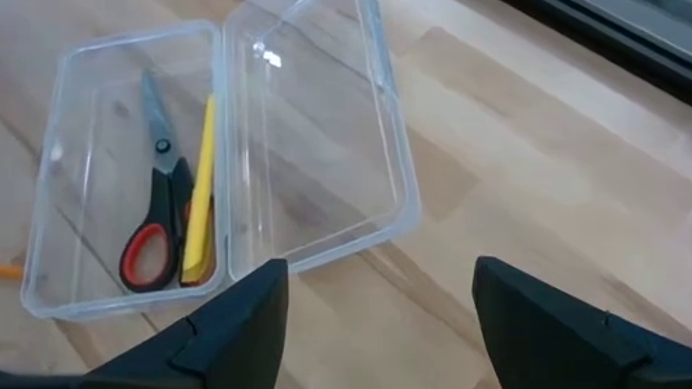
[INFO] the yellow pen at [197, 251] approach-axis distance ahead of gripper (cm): 16.9
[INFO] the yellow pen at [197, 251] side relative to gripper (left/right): left
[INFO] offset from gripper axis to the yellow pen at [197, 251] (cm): 10.8 to the left, 7.4 down
